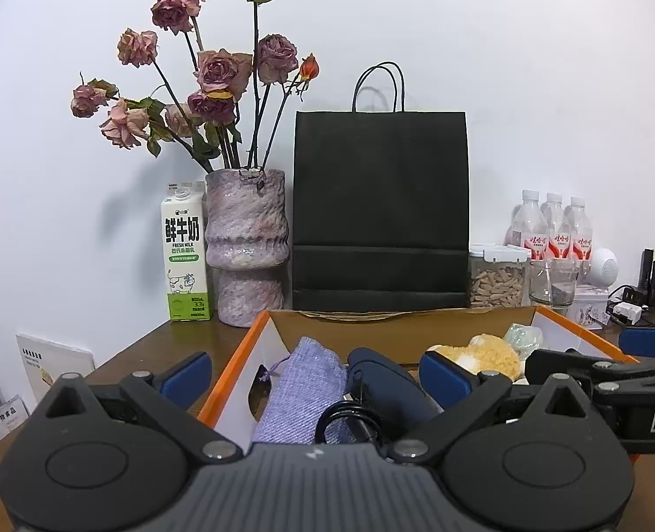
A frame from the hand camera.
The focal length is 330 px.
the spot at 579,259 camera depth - 48.6 centimetres
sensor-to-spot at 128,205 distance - 60.2 centimetres
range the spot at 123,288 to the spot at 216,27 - 60.9 centimetres
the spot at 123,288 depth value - 63.5 centimetres
